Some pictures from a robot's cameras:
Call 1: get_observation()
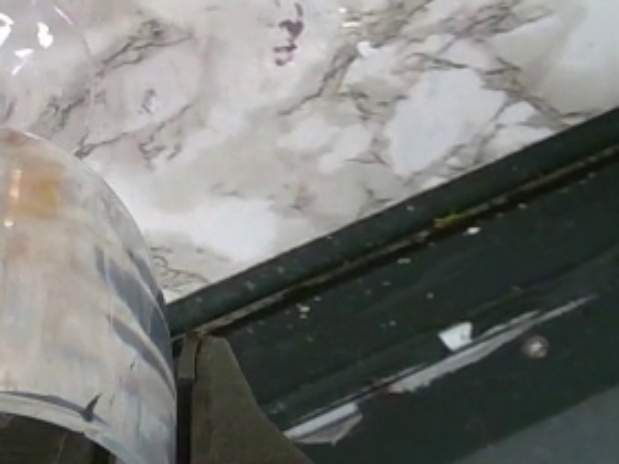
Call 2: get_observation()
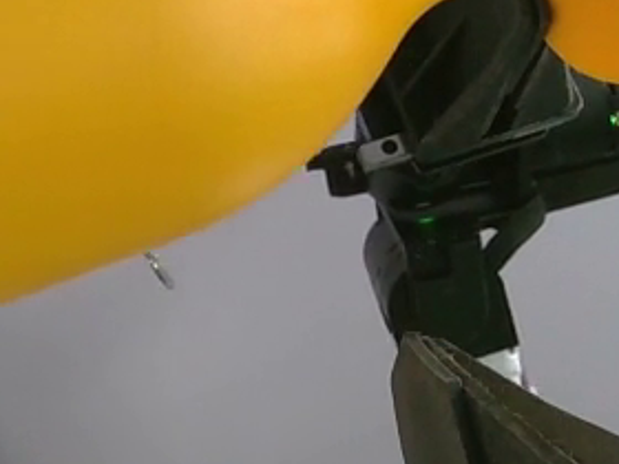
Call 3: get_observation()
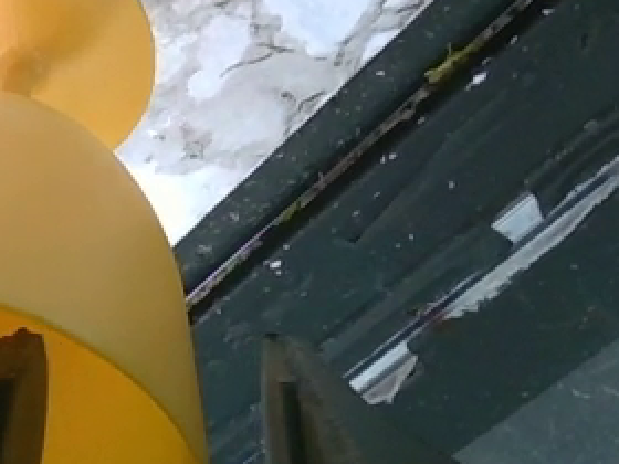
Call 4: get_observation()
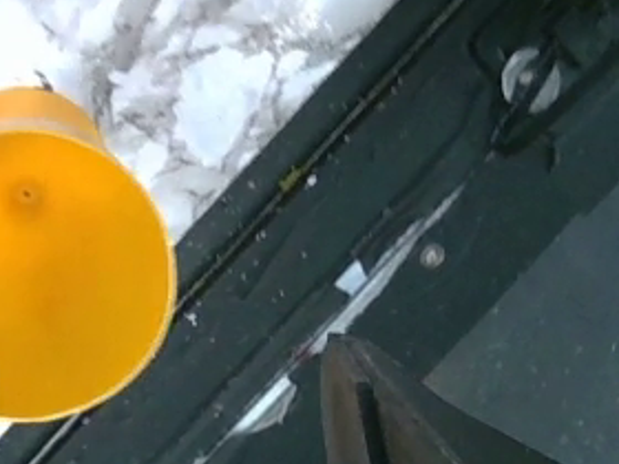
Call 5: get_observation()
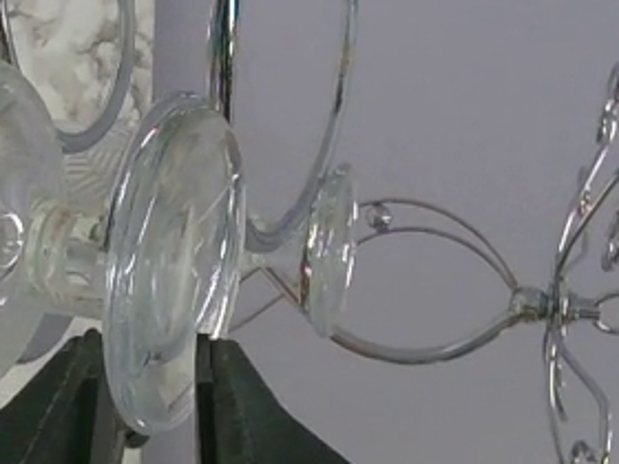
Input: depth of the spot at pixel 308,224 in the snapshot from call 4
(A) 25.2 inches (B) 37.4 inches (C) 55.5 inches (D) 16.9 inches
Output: D
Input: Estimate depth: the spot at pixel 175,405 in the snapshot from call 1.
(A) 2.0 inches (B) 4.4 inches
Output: B
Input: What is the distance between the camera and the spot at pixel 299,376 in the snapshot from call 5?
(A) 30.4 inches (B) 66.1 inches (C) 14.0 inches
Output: A
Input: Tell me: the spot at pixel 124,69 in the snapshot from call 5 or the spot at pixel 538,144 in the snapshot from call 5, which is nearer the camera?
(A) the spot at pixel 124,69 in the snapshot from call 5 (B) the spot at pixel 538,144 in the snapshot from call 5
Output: A
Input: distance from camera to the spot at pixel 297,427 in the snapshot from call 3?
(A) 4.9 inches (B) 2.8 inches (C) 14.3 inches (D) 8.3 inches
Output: A
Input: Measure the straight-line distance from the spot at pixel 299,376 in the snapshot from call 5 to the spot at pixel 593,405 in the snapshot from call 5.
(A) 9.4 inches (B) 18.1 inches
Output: A
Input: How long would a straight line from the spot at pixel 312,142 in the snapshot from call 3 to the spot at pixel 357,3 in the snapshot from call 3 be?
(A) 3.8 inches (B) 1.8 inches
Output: B
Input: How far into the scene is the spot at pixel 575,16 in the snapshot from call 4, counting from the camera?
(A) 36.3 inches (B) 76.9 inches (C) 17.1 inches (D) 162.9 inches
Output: C
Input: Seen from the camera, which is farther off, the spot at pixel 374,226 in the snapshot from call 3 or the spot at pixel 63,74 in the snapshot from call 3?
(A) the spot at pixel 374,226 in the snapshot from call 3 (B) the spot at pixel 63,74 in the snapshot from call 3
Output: A
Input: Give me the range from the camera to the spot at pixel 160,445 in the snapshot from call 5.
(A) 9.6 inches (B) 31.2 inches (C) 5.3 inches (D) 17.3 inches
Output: B
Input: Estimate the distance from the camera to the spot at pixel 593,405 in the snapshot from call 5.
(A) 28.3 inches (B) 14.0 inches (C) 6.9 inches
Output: A
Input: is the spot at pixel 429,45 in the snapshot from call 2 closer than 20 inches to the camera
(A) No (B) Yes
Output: B
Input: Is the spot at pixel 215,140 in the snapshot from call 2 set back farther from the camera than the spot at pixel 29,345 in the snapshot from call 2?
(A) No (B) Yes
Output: A
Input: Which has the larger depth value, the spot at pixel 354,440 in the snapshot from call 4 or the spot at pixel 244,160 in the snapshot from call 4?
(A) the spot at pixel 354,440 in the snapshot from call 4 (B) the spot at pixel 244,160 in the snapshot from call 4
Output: B
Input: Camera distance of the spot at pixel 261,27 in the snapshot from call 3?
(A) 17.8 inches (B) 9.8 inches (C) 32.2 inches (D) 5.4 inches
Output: B
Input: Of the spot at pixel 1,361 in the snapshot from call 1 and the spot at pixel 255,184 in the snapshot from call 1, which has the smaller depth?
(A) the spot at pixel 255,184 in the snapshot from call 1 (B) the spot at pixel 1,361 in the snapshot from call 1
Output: B
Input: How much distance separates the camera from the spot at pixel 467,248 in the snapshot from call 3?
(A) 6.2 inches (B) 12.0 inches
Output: B
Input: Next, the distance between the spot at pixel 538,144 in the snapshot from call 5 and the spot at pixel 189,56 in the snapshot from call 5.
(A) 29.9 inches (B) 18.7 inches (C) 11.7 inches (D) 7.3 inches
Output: C
